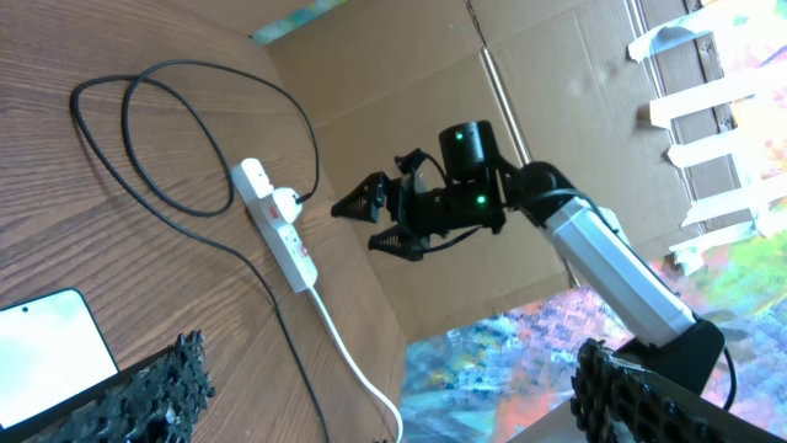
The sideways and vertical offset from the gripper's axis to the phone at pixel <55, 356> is 0.219 meters left and 0.118 meters down.
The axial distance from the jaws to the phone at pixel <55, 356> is 0.120 meters.
